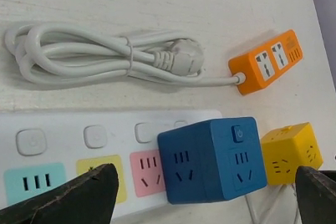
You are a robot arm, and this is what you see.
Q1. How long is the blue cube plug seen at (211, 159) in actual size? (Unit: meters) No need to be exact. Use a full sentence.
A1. The longest side of the blue cube plug seen at (211, 159) is approximately 0.08 m.

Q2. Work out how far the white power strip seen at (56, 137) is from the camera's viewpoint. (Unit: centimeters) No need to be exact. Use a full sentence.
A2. From where the picture was taken, the white power strip seen at (56, 137) is about 21 cm away.

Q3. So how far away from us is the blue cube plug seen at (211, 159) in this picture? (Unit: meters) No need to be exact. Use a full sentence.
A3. The distance from the camera to the blue cube plug seen at (211, 159) is 0.23 m.

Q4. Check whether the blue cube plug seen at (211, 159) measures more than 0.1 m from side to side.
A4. Nope.

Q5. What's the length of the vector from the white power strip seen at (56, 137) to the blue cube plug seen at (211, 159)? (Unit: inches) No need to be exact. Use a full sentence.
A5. The segment joining the white power strip seen at (56, 137) and the blue cube plug seen at (211, 159) has a length of 4 in.

